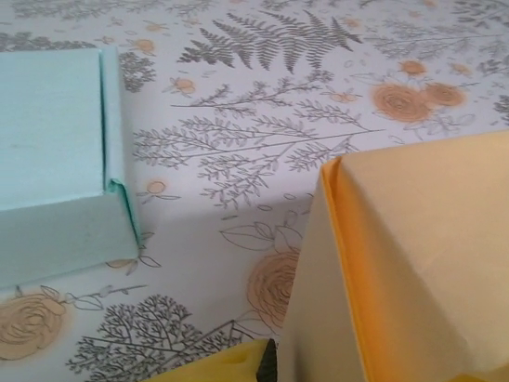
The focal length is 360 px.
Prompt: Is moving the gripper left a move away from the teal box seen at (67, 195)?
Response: no

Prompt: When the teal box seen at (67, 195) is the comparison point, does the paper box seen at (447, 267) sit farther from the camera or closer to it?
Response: closer

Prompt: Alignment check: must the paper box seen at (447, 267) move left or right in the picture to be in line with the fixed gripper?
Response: left

